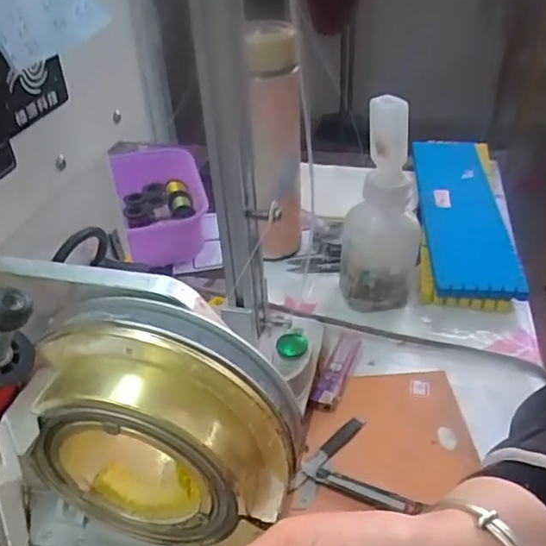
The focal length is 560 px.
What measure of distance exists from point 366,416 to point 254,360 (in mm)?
225

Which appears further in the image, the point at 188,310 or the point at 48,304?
the point at 48,304

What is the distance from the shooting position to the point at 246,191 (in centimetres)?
40.3

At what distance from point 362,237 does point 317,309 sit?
8.5 centimetres

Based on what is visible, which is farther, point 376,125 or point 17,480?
point 376,125

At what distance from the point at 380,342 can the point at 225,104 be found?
0.24 meters

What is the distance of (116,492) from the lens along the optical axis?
24.3cm

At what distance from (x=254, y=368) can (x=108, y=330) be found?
0.06 m

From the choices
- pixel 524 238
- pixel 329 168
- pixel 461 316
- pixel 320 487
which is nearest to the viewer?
pixel 320 487

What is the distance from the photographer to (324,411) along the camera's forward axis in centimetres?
42.2

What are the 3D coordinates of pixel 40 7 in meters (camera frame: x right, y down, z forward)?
(-0.111, -0.127, 0.271)

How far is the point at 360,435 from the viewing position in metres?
0.41

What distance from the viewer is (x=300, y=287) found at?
0.56 m

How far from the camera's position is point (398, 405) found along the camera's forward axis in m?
0.43

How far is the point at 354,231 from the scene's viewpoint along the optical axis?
1.611ft

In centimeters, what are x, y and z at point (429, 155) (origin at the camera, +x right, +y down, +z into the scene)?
(19.4, -14.6, 69.8)

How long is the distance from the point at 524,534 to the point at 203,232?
446 millimetres

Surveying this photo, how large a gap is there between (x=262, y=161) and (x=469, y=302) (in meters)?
0.23

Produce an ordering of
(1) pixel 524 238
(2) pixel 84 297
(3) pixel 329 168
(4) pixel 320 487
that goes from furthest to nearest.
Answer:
1. (1) pixel 524 238
2. (3) pixel 329 168
3. (4) pixel 320 487
4. (2) pixel 84 297

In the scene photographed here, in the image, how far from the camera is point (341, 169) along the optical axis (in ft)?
2.46

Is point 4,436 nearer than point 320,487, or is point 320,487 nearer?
point 4,436

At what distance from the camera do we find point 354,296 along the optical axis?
0.52 meters

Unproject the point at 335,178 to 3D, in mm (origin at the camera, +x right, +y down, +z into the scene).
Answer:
(86, -128, 765)
